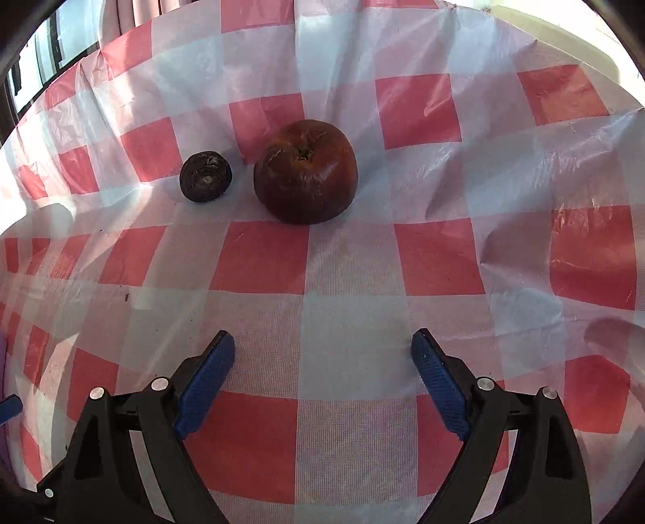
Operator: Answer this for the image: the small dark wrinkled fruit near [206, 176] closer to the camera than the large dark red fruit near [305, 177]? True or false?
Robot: False.
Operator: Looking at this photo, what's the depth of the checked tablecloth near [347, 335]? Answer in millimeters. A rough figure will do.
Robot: 137 millimetres.
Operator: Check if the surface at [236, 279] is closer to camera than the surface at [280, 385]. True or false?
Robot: False.
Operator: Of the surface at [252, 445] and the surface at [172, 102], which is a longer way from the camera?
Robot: The surface at [172, 102].
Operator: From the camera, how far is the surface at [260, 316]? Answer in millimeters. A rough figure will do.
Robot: 142 millimetres.
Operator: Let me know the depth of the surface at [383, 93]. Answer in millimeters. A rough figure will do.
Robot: 138 millimetres.
